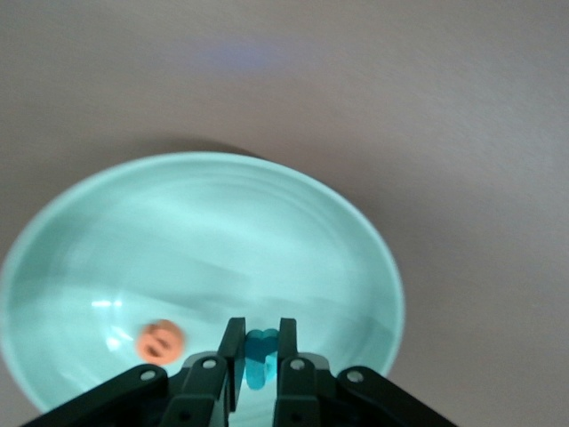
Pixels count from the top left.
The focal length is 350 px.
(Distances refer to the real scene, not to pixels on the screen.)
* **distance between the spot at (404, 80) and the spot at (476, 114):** 4 centimeters
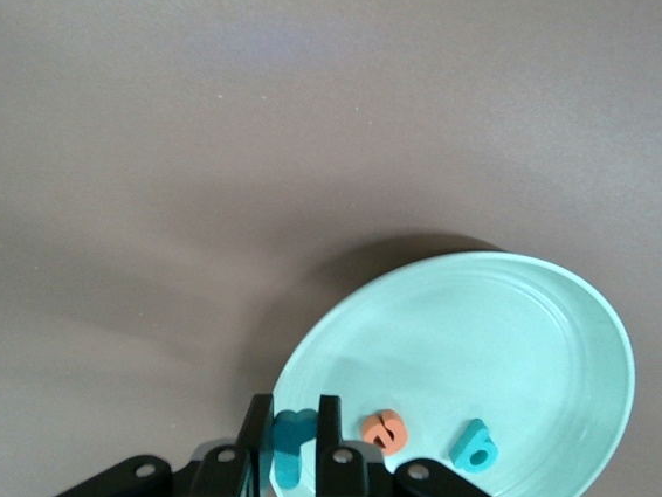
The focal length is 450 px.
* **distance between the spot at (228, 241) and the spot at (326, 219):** 5 centimeters
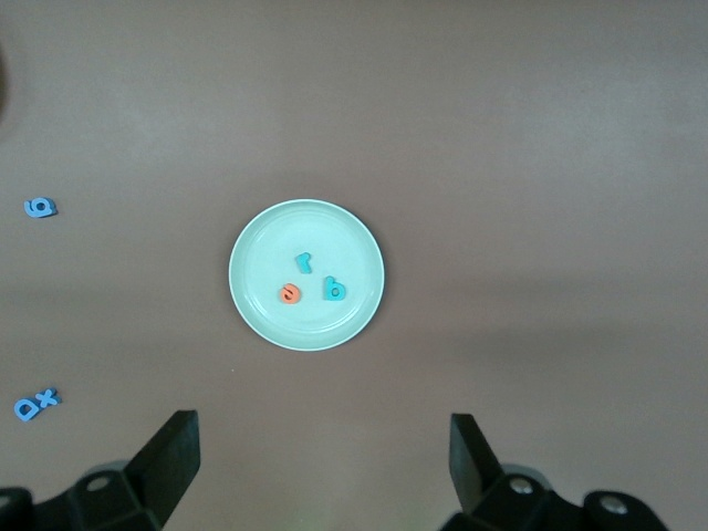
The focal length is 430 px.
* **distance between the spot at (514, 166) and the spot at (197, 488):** 64 centimeters
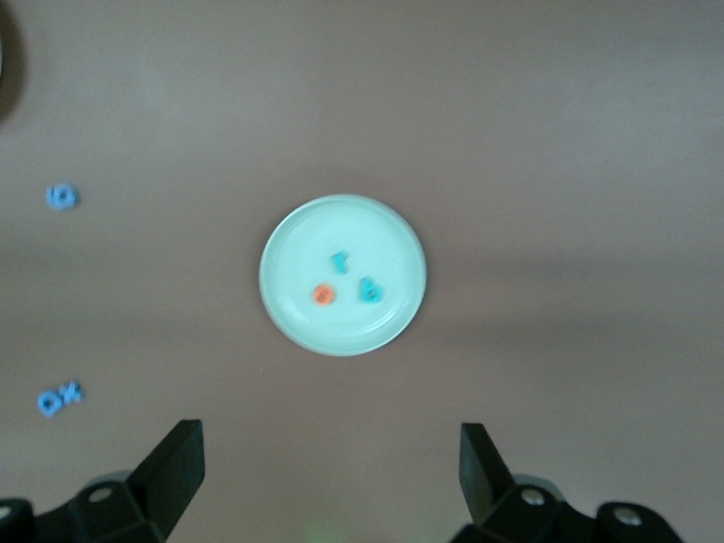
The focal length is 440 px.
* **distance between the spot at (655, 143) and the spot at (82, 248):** 71 centimeters
